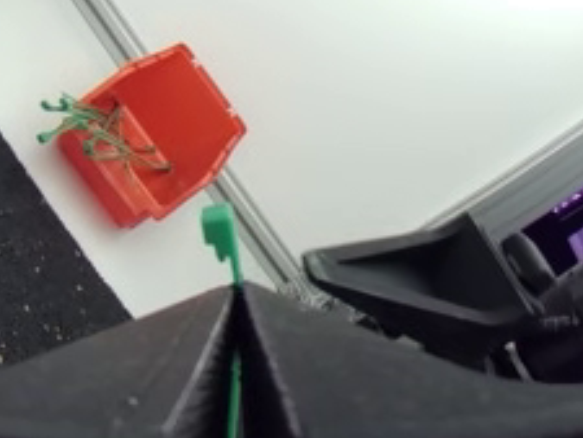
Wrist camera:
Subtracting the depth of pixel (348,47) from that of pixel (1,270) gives -39 cm.
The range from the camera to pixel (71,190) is 57 cm.
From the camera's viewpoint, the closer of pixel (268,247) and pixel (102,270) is pixel (102,270).
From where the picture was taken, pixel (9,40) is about 59 cm away.
